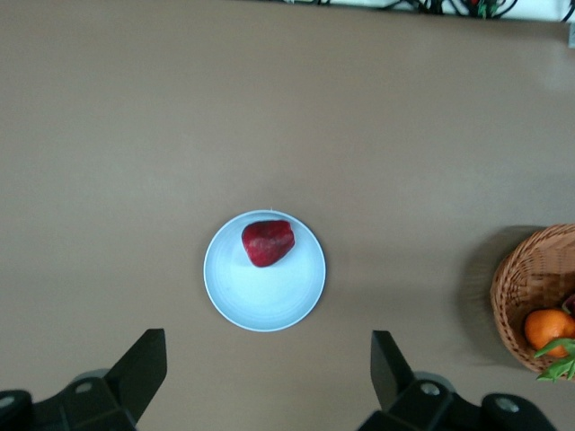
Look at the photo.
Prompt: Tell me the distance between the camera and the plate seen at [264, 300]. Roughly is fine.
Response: 583 mm.

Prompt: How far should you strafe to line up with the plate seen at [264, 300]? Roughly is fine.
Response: 34 mm to the left.

